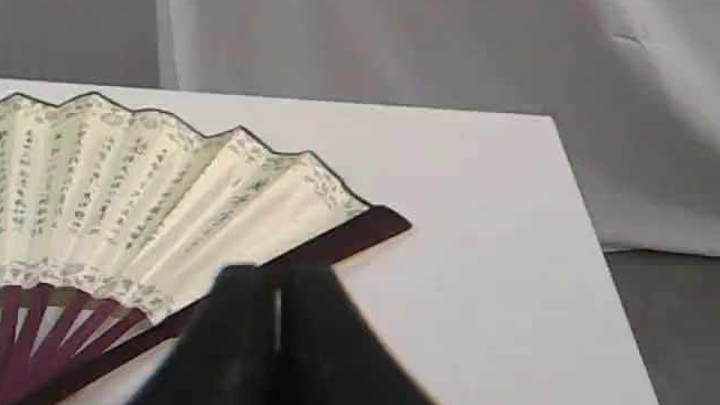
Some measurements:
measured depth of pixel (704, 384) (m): 1.63
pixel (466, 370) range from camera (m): 0.61
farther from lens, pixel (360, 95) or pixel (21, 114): pixel (360, 95)
